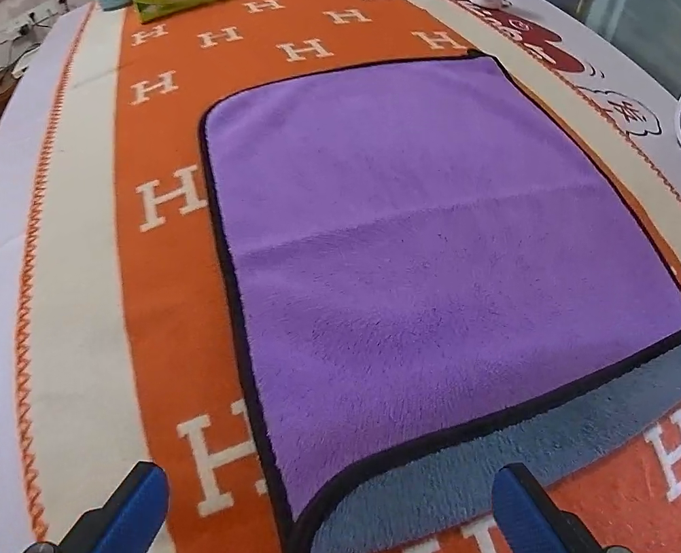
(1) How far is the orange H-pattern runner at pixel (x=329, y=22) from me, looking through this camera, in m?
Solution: Approximately 0.425 metres.
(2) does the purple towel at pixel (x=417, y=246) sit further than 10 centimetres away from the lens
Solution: yes
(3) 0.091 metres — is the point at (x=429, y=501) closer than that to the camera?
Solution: no
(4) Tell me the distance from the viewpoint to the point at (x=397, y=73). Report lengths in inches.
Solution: About 13.4 inches from the camera.
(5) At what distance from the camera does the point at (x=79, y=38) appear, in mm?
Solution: Around 481 millimetres.
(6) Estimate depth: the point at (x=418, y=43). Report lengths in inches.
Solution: I'd say 15.6 inches.
